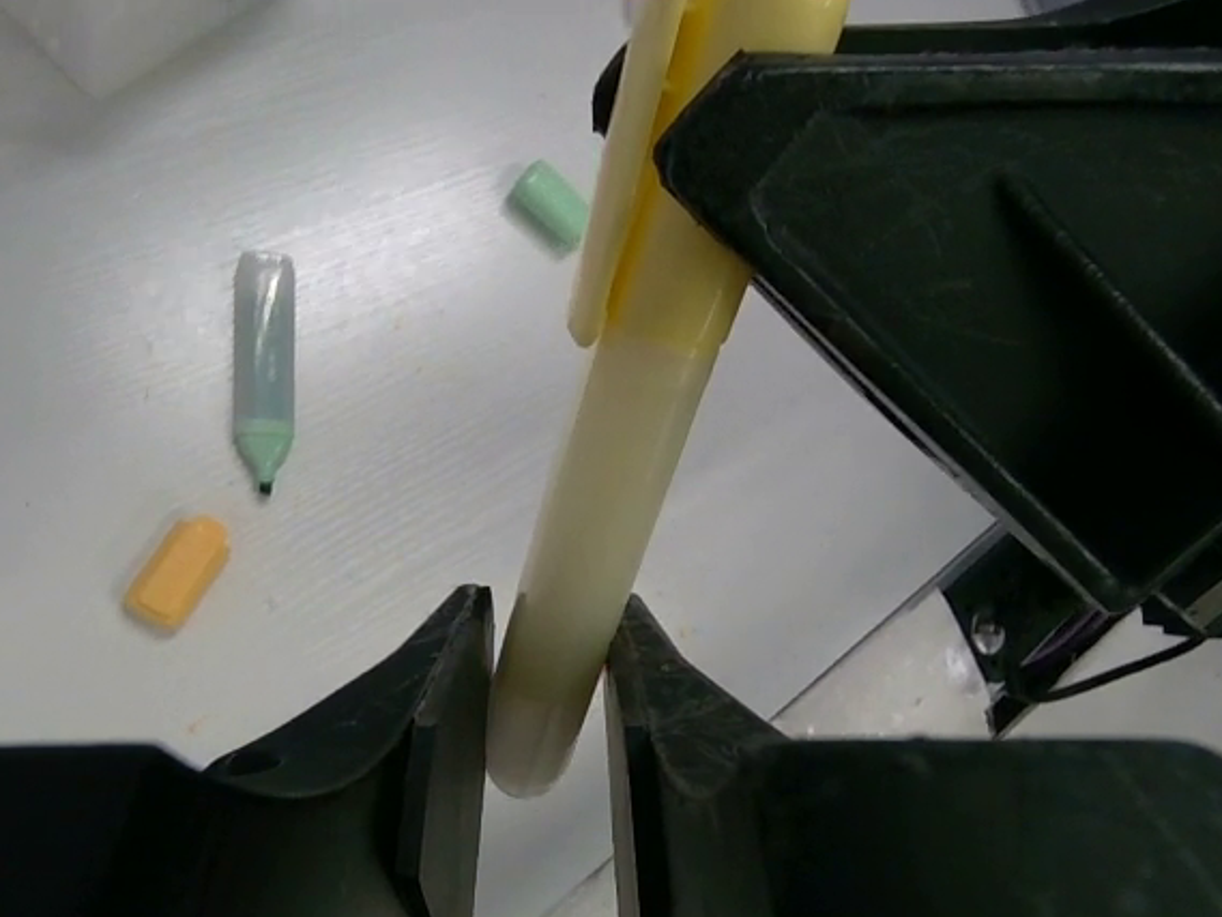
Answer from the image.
In the real world, how long is the yellow eraser block seen at (185, 563)? Answer in a sentence.

It comes to about 4.5 cm.

how wide the yellow eraser block seen at (185, 563) is? Tell me briefly.

Probably around 2.3 cm.

distance the yellow highlighter seen at (658, 286) and the yellow eraser block seen at (185, 563)
Tell me briefly.

28.2 cm or so.

depth of the yellow eraser block seen at (185, 563)
Tell me briefly.

Depth: 32.4 cm.

